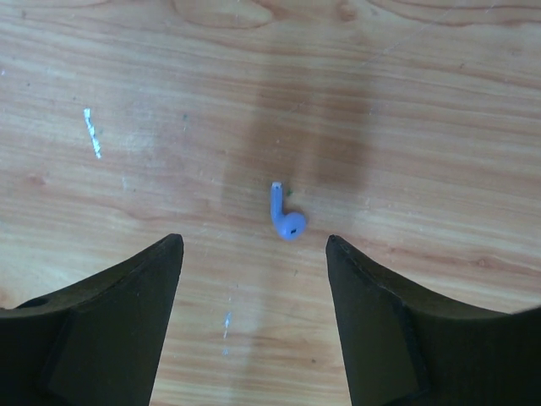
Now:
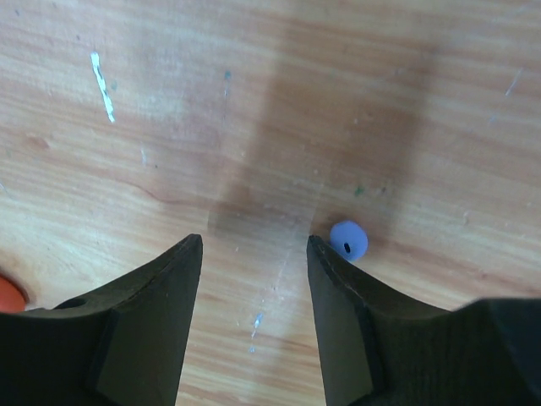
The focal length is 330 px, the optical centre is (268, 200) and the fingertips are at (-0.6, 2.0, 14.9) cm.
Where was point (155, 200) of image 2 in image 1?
[133, 219]
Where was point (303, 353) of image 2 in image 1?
[271, 346]
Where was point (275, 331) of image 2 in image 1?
[243, 328]
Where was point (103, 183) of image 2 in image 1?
[90, 210]
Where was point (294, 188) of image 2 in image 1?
[242, 196]
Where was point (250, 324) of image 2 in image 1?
[221, 324]
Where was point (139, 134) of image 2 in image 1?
[121, 165]
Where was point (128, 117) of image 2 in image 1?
[112, 154]
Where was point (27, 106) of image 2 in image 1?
[29, 152]
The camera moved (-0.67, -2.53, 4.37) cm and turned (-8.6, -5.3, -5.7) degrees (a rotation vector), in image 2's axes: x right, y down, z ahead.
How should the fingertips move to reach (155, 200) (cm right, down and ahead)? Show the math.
In image 1: (133, 219)
Lens distortion: small
With the camera's turn undone = (133, 219) rotated by (8.6, 5.3, 5.7) degrees = (168, 158)
Disparity in y = 158 - 200 = -42 px
Pixels from centre = 158 - 200 = -42 px
Depth = (focal length * move down - pixels from centre * move ahead) / disparity = (330 * (-2.53) - (-42) * 4.37) / (-42) = (-834.9 - (-183.54)) / (-42) = -651.36 / (-42) = 15.5 cm
Right of the camera = (x - centre x) * depth / focal length = (155 - 268) * 15.5 / 330 = -5.3 cm
Down from the camera = (y - centre y) * depth / focal length = (200 - 200) * 15.5 / 330 = 0.0 cm
Offset = (right, down, depth) - fingertips = (-5.3, 0.0, 15.5) - (-0.6, 2.0, 14.9) = (-4.7, -2.0, 0.6) cm
If I closed now, would that point be between the fingertips? no
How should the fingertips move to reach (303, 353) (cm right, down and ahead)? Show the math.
In image 1: (271, 346)
Lens distortion: small
With the camera's turn undone = (271, 346) rotated by (8.6, 5.3, 5.7) degrees = (289, 292)
Disparity in y = 292 - 353 = -61 px
Pixels from centre = 292 - 200 = 92 px
Depth = (focal length * move down - pixels from centre * move ahead) / disparity = (330 * (-2.53) - 92 * 4.37) / (-61) = (-834.9 - 402.04) / (-61) = -1236.94 / (-61) = 20.3 cm
Right of the camera = (x - centre x) * depth / focal length = (303 - 268) * 20.3 / 330 = 2.2 cm
Down from the camera = (y - centre y) * depth / focal length = (353 - 200) * 20.3 / 330 = 9.4 cm
Offset = (right, down, depth) - fingertips = (2.2, 9.4, 20.3) - (-0.6, 2.0, 14.9) = (2.8, 7.4, 5.4) cm
If I closed now, would that point be between the fingertips? no
